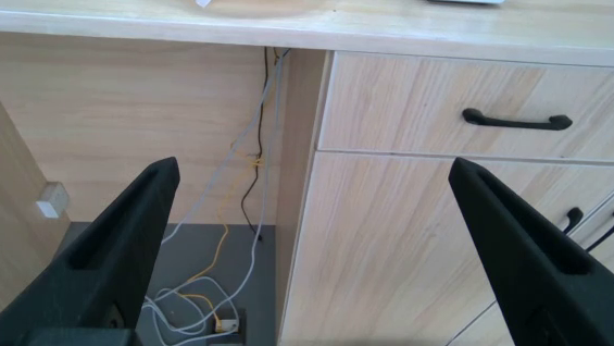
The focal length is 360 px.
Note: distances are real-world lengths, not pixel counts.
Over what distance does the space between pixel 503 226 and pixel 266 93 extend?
881 mm

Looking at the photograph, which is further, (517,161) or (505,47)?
(517,161)

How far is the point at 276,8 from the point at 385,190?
10.83 inches

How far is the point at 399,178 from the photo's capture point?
0.50 metres

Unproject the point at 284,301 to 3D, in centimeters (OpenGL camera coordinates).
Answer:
(-4.7, -26.8, -75.6)

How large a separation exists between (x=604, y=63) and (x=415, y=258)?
1.246ft

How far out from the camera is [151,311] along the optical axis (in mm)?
1092

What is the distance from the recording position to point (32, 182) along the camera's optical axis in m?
1.05

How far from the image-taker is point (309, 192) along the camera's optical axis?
0.51 meters

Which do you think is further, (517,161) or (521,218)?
(517,161)

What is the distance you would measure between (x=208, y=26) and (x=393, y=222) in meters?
0.39

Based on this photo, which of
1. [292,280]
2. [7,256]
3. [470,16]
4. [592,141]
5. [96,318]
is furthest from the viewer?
[7,256]

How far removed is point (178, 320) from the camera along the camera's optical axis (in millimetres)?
1082

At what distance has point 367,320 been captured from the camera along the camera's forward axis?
82.5cm

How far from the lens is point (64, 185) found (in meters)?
1.15

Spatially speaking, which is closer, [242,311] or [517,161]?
[517,161]

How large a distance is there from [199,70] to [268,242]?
2.079ft

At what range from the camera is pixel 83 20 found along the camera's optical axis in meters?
0.33

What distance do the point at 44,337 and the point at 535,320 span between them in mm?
104

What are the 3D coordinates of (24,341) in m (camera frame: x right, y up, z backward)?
(-0.050, -0.030, -0.062)

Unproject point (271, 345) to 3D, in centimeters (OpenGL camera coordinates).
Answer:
(-10.5, -50.6, -106.5)

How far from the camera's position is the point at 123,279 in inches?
3.38

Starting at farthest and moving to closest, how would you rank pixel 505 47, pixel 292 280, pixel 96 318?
pixel 292 280, pixel 505 47, pixel 96 318
